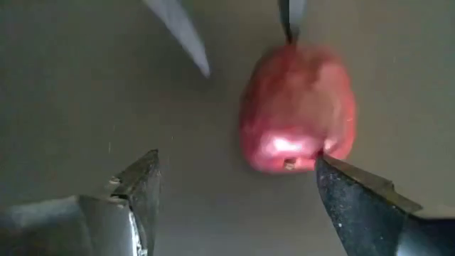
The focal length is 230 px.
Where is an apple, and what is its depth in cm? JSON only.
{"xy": [295, 107], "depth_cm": 11.0}
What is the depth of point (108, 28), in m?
0.200
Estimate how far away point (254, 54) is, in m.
0.182
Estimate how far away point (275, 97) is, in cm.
11.4
